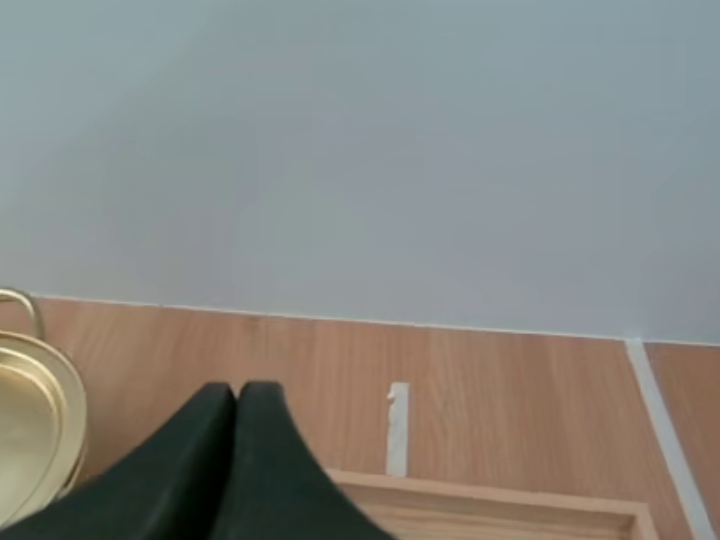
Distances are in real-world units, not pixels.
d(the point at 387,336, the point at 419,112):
17 centimeters
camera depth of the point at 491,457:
42 centimeters
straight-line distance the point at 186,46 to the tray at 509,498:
31 centimeters
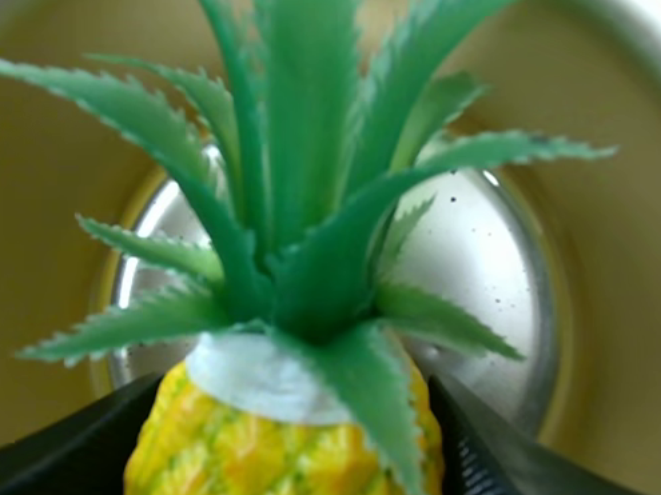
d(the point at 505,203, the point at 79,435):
10 centimeters
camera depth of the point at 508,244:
13 centimeters
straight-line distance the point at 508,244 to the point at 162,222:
9 centimeters
